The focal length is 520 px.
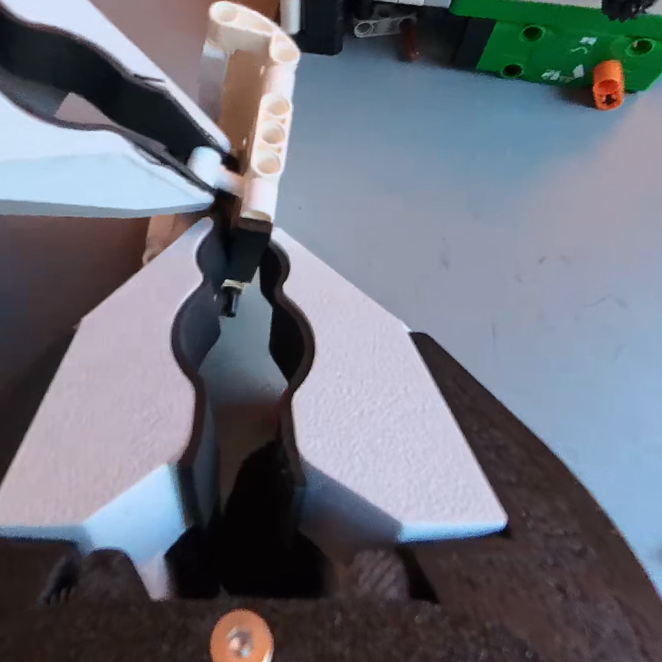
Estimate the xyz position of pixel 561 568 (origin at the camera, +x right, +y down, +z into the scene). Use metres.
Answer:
(0.025, 0.026, 0.067)

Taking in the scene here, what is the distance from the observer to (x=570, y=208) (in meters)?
0.178

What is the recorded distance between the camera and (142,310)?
9.6 cm

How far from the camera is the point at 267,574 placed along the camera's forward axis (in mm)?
140

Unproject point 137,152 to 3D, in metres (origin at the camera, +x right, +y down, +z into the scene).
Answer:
(-0.041, -0.038, 0.100)

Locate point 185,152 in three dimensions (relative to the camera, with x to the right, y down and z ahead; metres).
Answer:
(-0.035, -0.043, 0.116)

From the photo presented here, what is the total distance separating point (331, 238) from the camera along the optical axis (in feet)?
0.555

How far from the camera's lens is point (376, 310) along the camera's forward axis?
0.103m

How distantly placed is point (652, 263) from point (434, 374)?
11.9 cm

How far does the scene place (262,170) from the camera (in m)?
0.113

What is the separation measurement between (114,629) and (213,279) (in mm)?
79

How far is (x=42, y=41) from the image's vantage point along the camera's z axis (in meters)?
0.093

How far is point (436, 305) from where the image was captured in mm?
165

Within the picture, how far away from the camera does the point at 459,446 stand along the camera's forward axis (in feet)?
0.260
